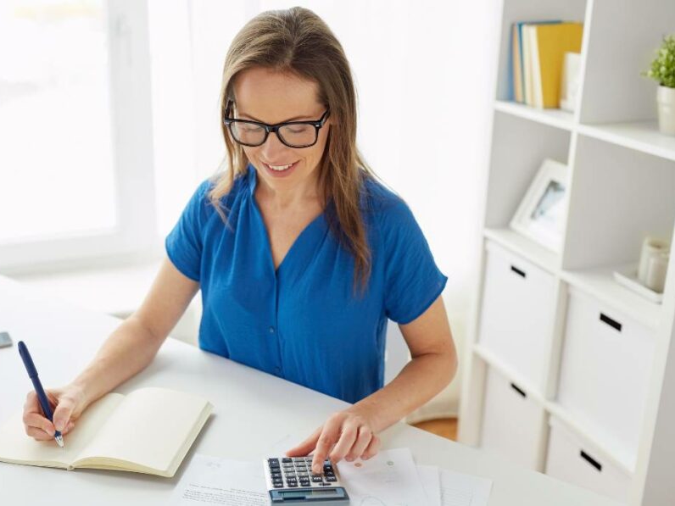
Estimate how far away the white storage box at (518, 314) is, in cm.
222.7
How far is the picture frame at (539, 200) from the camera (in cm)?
218.4
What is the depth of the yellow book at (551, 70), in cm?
208.4
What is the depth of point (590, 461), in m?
2.029
